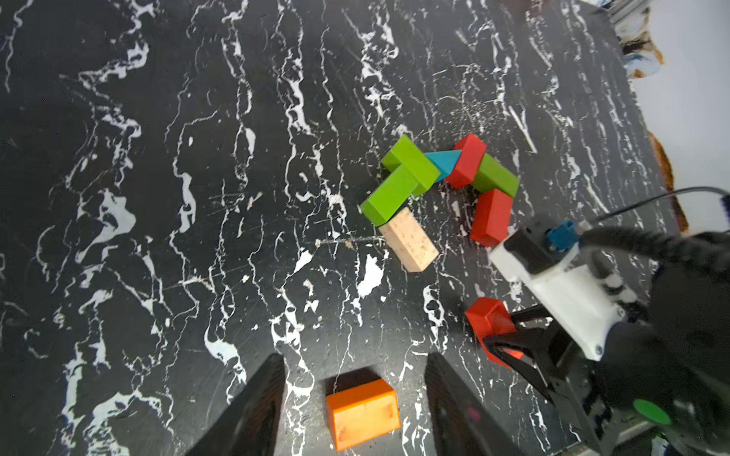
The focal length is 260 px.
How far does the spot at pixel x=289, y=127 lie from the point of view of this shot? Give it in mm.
About 277 mm.
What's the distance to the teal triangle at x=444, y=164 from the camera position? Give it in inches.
I'd estimate 11.6 in.
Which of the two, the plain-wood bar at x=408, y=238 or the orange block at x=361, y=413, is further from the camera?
The plain-wood bar is farther.
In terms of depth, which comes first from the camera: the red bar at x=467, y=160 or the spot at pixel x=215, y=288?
The spot at pixel x=215, y=288, it seems.
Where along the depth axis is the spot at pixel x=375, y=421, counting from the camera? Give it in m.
Approximately 0.216 m.
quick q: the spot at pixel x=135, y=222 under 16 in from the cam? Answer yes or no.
Yes.
